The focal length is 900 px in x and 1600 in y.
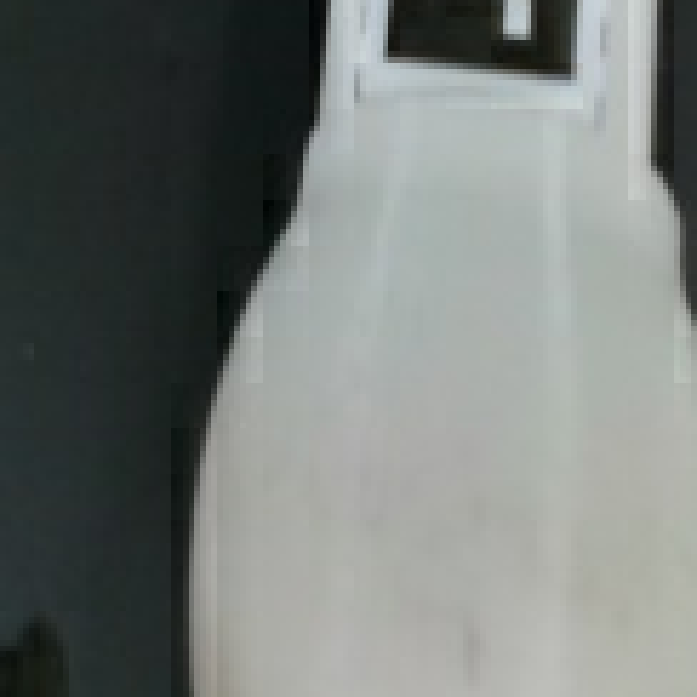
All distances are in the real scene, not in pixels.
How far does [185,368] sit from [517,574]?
6.8cm

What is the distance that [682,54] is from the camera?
0.134 m

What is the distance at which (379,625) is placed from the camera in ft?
0.274

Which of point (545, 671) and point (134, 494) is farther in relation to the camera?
point (134, 494)

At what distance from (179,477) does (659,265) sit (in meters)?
0.074

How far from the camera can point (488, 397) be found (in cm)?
8.4

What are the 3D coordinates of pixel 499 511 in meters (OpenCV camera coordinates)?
(0.014, 0.008, 0.082)

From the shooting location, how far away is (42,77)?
0.139m

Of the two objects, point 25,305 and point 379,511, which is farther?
point 25,305

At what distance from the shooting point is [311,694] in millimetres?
85

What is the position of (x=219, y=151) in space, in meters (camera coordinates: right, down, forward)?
(-0.019, -0.017, 0.137)

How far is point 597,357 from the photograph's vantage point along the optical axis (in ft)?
0.279

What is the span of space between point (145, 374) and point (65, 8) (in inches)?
1.33

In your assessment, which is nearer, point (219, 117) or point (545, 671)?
point (545, 671)

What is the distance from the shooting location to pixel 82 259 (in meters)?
0.137

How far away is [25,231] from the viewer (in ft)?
0.453

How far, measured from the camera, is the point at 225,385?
9.5cm

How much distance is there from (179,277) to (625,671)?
0.078m

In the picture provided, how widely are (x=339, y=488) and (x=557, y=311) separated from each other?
23 mm

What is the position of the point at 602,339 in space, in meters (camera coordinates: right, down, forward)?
(0.024, 0.000, 0.085)

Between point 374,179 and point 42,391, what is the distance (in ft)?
0.219
